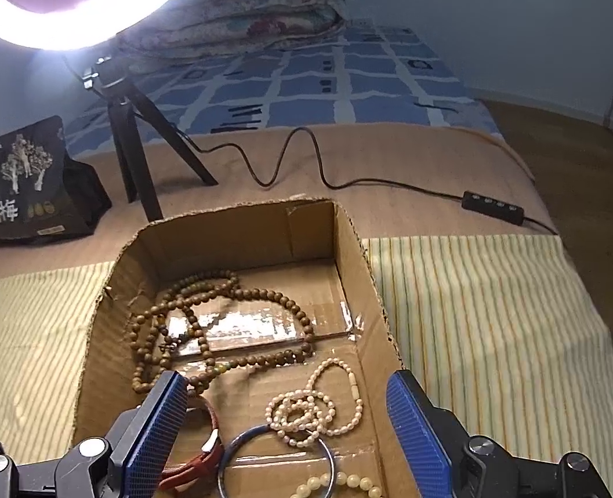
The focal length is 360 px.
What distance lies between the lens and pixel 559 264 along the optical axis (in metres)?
0.28

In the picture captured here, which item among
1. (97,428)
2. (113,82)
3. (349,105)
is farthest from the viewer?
(349,105)

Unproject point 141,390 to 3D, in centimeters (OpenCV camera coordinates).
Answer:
(-10.5, 8.9, 19.8)

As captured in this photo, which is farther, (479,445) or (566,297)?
(566,297)

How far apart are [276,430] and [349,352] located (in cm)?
7.4

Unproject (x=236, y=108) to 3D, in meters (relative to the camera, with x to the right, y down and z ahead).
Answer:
(-0.126, -0.264, 0.622)

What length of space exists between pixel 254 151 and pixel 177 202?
0.419ft

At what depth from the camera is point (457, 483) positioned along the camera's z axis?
0.06 metres

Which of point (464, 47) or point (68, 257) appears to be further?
point (464, 47)

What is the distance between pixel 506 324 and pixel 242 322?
20.3 centimetres

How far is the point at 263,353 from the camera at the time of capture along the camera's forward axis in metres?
0.24

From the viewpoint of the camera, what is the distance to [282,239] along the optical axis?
28.6 cm

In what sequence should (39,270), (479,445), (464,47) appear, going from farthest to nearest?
(464,47) > (39,270) > (479,445)

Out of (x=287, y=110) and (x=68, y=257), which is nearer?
(x=68, y=257)

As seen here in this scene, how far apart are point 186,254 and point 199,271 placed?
0.066 feet

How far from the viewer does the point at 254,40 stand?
93.5cm

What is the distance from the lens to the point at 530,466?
6.3cm

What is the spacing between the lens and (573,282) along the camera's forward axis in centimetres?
26.0

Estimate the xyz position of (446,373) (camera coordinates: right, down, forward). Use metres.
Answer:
(0.096, 0.082, 0.220)

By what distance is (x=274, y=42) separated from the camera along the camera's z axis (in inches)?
37.03

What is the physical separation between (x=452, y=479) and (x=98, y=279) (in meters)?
0.35

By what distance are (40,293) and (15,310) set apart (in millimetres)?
38

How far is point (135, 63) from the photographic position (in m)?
0.96
